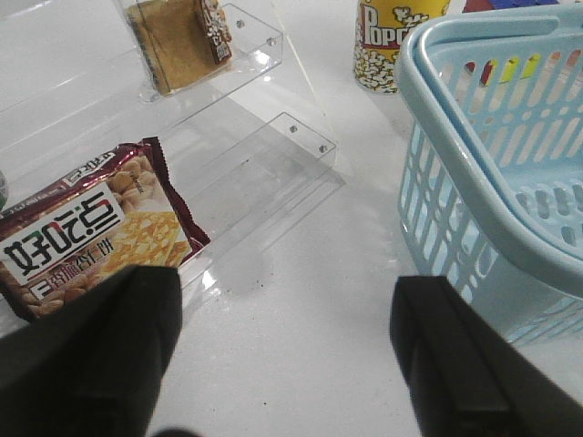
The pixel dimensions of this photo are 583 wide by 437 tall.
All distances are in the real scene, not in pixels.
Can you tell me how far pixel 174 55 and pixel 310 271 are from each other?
0.223m

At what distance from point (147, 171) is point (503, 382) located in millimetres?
301

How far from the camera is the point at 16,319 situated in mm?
374

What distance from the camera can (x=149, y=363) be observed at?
87 millimetres

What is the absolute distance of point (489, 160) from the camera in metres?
0.246

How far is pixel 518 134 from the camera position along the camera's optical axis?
16.92 inches

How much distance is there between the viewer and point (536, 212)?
45.2cm

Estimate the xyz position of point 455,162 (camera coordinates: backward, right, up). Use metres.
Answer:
(-0.255, 0.093, 0.020)

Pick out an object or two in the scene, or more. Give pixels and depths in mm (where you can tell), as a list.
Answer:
- maroon snack packet [86,228]: 313 mm
- clear acrylic shelf [274,154]
- bread [178,42]: 374 mm

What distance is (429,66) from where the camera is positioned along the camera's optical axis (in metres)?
0.295

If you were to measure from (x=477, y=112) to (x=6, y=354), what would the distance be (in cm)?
40.0

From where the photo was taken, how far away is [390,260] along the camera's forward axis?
1.383 ft

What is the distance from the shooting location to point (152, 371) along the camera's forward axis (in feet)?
0.293

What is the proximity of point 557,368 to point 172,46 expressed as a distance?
0.410 metres

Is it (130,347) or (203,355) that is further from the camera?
(203,355)

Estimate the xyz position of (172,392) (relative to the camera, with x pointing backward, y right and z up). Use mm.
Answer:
(-347, -92, -150)

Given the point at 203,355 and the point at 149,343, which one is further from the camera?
the point at 203,355

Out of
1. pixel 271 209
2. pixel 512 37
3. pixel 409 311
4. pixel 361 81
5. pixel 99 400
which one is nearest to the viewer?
pixel 99 400
